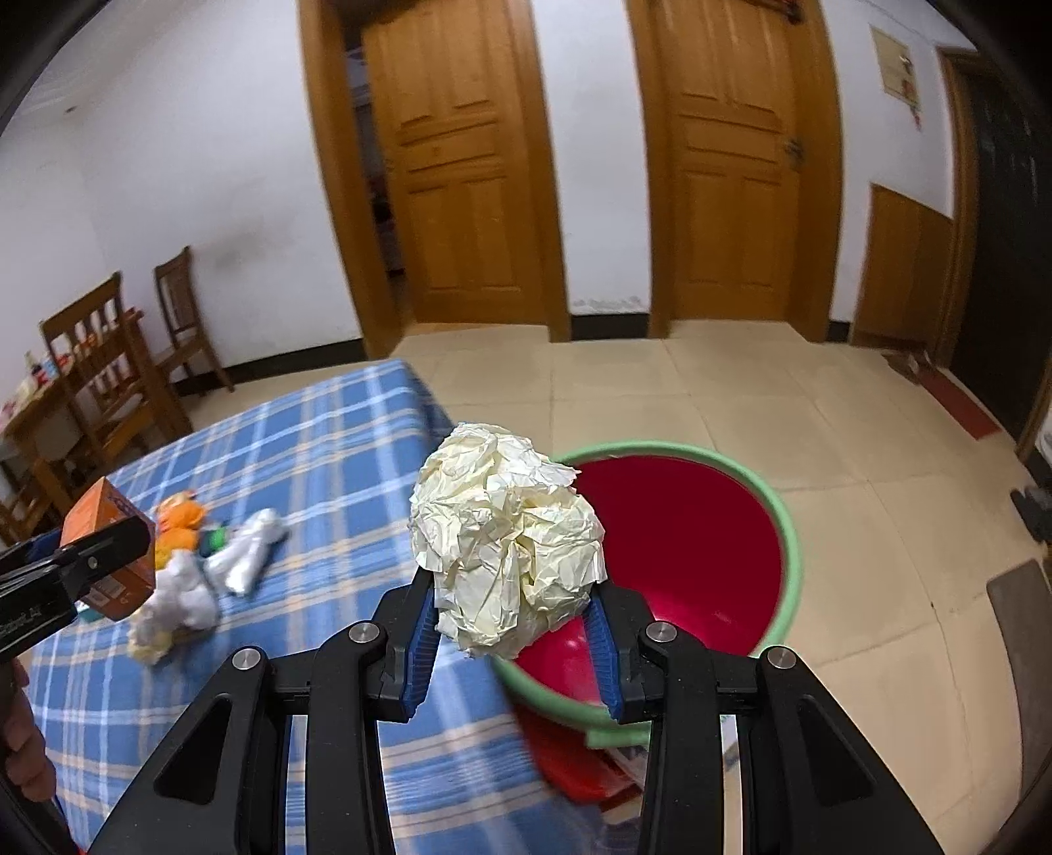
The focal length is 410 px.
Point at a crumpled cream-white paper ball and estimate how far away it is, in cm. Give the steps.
Location: (506, 537)
Edge pixels: (426, 569), (582, 495)
Span in the image = √((582 − 426)² + (569 − 495)²) = 173 px
Real span ≈ 4.2 cm
Distance = focal length × real span / span in the image = 410 × 4.2 / 173 = 10.0 cm
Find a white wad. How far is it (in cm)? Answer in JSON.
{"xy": [187, 592], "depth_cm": 19.8}
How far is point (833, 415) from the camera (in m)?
1.145
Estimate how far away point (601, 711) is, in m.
0.186
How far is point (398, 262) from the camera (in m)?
2.106
